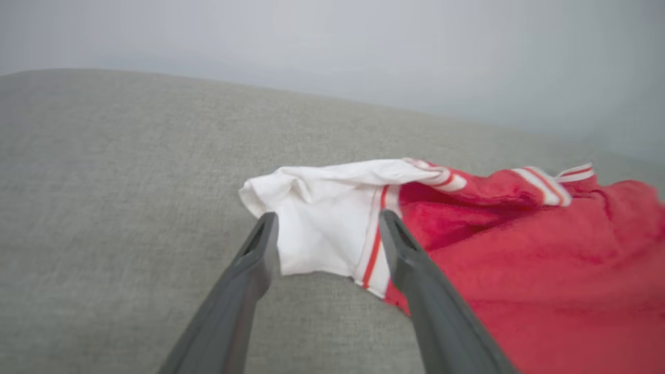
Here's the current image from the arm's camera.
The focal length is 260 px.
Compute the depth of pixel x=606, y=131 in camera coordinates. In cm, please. 49.3
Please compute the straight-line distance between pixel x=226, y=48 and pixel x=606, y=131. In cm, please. 73.5
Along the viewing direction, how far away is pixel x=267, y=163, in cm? 24.5
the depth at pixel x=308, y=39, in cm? 37.1
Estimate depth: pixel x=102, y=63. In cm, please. 38.4
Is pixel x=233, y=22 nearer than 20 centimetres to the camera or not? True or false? False.
